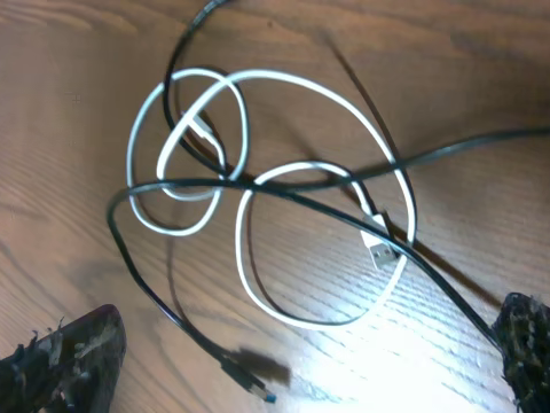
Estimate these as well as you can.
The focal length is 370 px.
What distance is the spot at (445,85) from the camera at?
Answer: That's 17.9 centimeters.
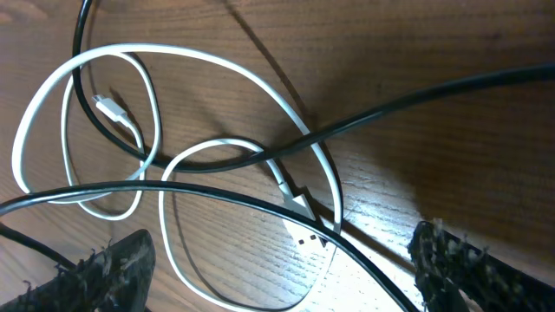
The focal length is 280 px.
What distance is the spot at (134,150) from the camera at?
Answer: That's 18.0 centimeters.
